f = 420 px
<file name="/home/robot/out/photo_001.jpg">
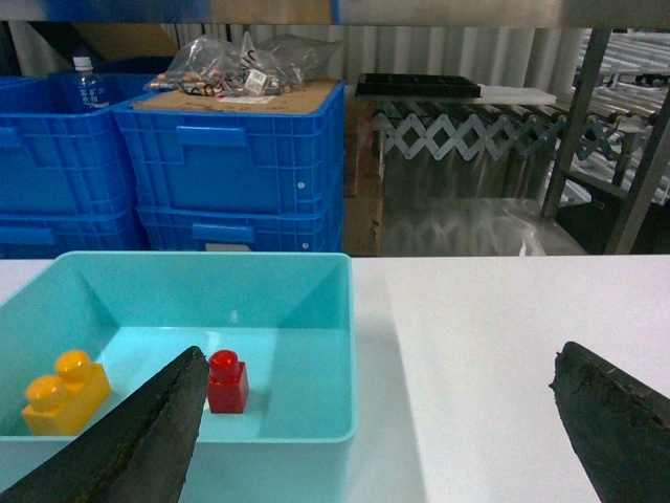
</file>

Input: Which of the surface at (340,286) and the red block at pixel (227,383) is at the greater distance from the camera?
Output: surface at (340,286)
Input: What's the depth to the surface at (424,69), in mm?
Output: 1950
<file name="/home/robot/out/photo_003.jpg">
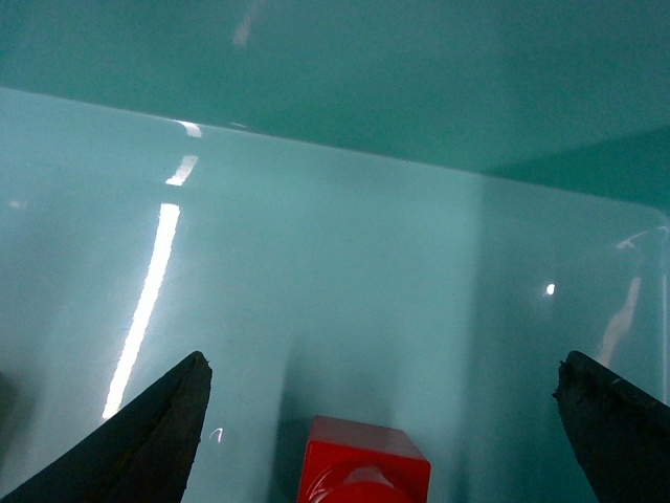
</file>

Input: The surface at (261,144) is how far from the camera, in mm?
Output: 152
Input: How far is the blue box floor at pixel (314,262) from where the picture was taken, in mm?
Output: 146
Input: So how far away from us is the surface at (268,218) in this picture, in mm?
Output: 148
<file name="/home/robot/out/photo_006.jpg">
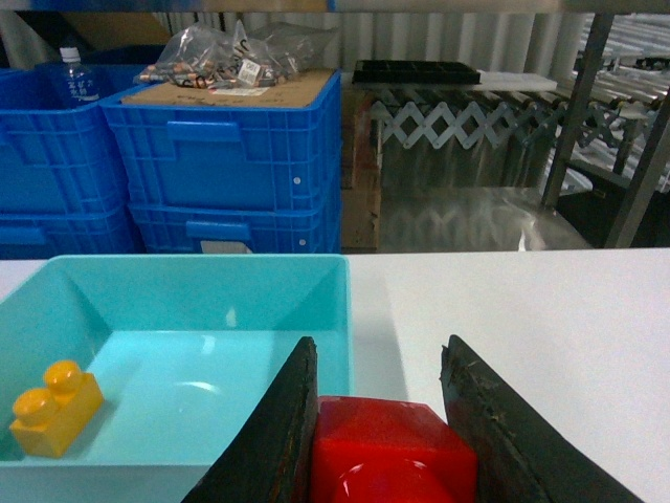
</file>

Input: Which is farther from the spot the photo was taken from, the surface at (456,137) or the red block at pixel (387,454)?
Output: surface at (456,137)
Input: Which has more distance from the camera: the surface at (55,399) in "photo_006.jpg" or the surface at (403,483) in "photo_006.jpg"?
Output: surface at (55,399) in "photo_006.jpg"
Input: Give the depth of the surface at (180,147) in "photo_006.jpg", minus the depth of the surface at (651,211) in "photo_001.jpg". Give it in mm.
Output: -526
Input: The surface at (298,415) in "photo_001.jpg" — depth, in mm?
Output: 388
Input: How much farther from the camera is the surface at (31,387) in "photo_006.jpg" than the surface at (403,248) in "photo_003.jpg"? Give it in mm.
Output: 246
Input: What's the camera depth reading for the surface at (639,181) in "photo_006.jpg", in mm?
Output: 965
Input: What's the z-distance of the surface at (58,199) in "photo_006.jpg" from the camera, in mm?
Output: 629
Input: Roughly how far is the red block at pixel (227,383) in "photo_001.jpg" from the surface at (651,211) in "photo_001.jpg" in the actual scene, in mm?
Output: 1247
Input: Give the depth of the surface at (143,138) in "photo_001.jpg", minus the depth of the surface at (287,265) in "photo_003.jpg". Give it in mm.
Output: 486
